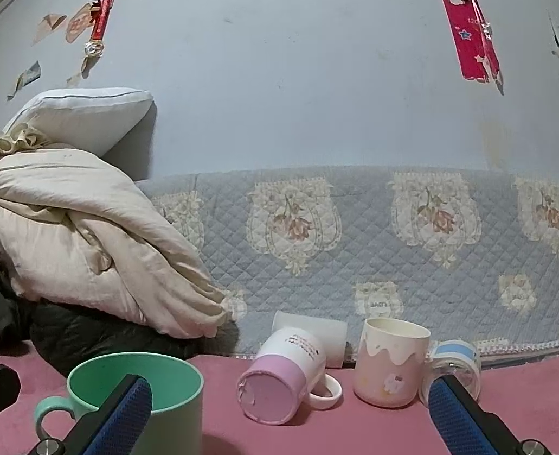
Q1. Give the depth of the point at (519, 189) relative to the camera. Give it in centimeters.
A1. Approximately 58.8 centimeters

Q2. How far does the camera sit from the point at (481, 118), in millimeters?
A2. Approximately 686 millimeters

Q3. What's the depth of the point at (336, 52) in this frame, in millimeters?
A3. Approximately 765 millimeters

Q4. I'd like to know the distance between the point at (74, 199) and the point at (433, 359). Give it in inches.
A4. Approximately 21.0 inches

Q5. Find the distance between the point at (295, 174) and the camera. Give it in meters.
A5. Approximately 0.701 meters

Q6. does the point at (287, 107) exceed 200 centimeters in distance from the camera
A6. No

